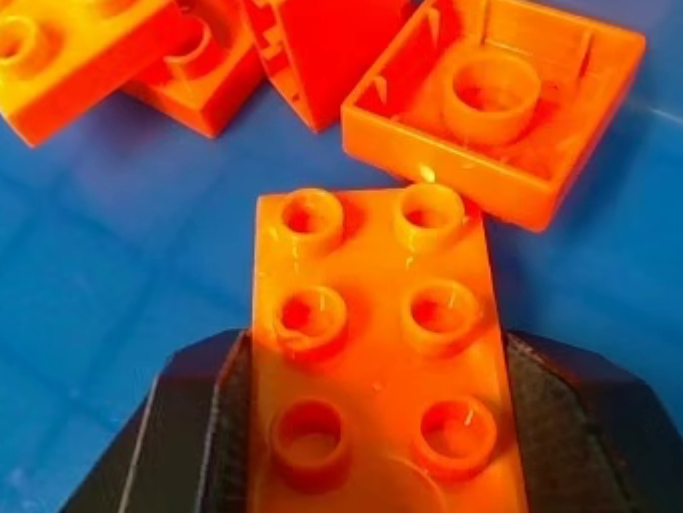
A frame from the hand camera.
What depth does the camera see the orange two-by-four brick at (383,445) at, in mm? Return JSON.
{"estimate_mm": 92}
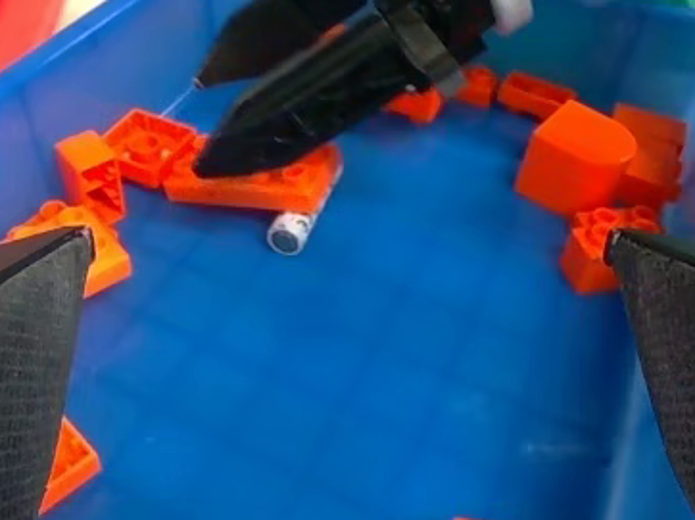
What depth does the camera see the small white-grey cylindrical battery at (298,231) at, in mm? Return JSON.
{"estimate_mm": 262}
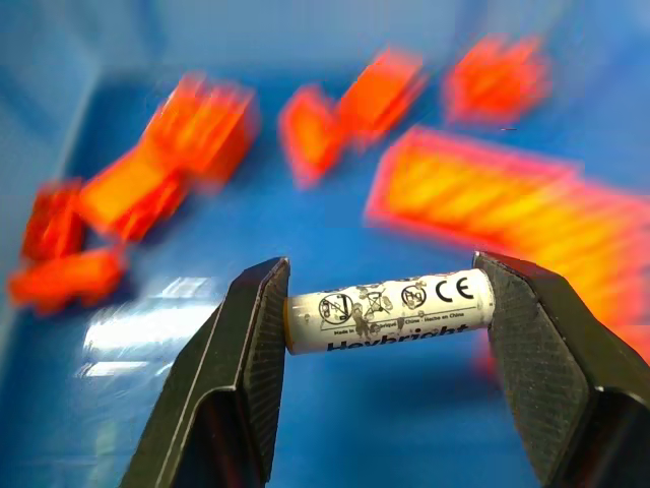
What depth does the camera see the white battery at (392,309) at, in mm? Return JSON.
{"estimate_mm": 91}
